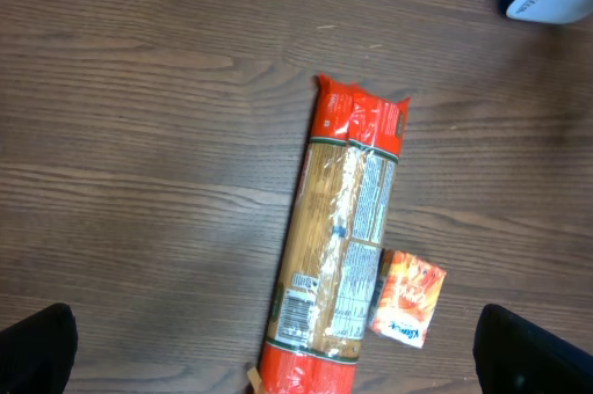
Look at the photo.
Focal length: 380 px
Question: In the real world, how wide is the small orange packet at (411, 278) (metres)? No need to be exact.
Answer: around 0.06 metres

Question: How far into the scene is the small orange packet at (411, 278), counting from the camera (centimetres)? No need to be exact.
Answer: around 33 centimetres

